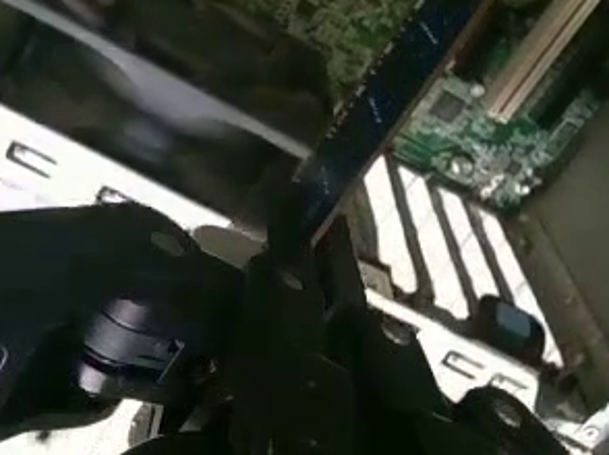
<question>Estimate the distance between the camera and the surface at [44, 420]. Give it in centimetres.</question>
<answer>9.7 centimetres.</answer>
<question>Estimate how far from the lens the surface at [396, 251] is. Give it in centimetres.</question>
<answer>27.3 centimetres.</answer>
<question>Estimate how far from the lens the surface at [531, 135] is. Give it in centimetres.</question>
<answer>35.6 centimetres.</answer>
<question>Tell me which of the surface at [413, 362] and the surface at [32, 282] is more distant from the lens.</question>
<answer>The surface at [413, 362].</answer>
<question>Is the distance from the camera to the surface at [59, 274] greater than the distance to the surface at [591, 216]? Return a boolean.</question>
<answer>False</answer>
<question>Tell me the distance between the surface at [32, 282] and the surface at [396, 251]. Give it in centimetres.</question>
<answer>19.3 centimetres.</answer>
